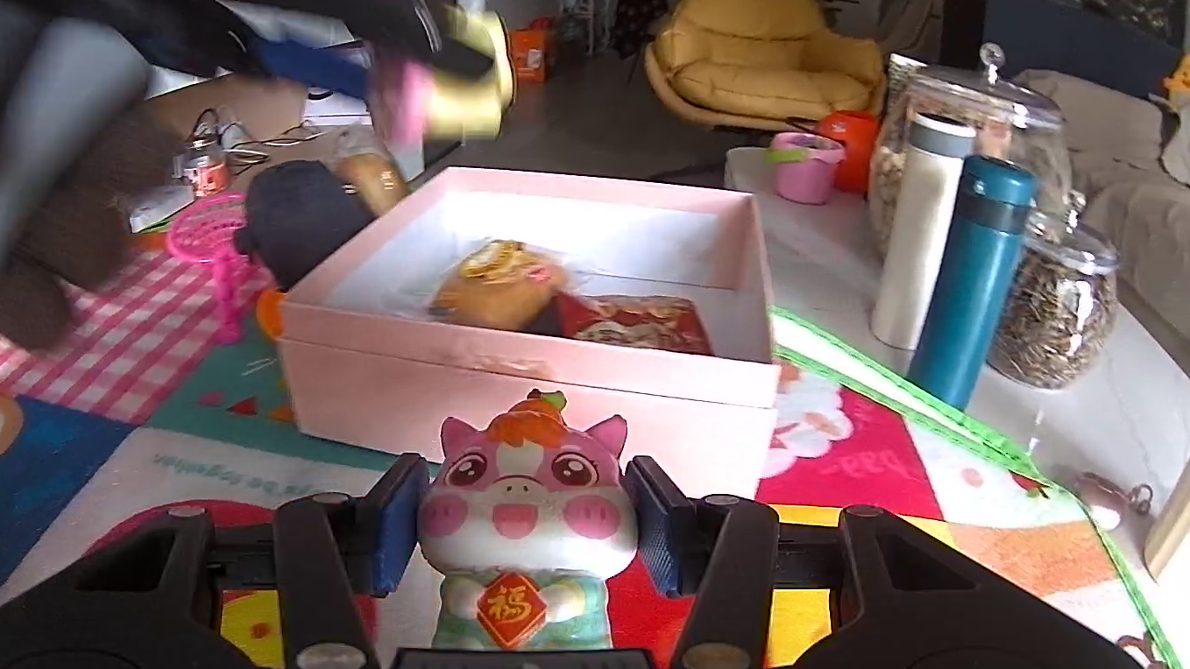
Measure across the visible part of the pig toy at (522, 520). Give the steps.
Physical size ≈ 3.9 cm
Edge pixels: (418, 522), (634, 518)
Size in pixels = √((634 − 418)² + (522 − 518)²) = 216 px
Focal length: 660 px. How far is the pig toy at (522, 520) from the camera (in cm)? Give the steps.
Depth = focal length × physical size ÷ size in pixels = 660 × 3.9 ÷ 216 = 11.9 cm
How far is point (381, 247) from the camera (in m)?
0.332
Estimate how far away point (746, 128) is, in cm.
174.4
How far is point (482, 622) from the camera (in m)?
0.103
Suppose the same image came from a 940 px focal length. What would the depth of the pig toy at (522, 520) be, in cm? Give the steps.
Depth = focal length × physical size ÷ size in pixels = 940 × 3.9 ÷ 216 = 17.0 cm
